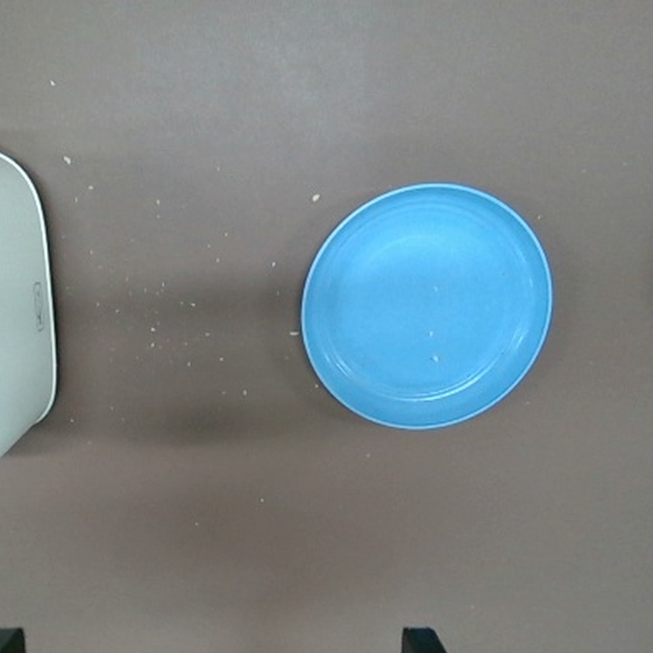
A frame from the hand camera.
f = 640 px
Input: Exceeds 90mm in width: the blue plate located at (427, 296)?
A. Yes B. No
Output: A
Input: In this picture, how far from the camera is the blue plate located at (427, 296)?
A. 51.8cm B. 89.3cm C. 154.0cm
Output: A
